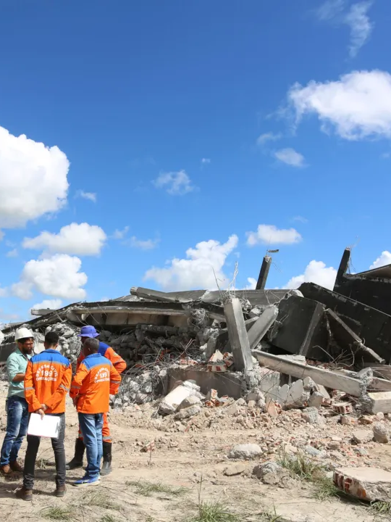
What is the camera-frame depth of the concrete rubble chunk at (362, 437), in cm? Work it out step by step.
Edge pixels: (351, 437), (373, 436)
Real size across the view: about 30.6 cm
Apparent size = sqrt((373 - 351)^2 + (437 - 436)^2) = 22 px
Focal length: about 490 px
Distance = focal length * real size / apparent size = 490 * 30.6 / 22 = 681.5 cm
